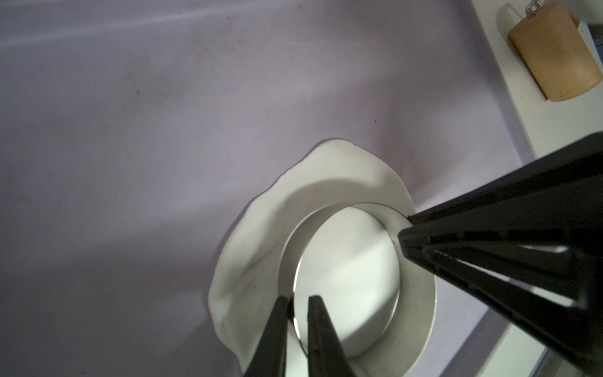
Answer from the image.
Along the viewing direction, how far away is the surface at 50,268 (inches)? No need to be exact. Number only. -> 3
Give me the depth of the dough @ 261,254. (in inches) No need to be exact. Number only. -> 4
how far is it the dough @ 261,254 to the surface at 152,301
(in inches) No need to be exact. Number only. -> 2
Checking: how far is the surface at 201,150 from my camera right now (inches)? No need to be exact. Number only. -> 4
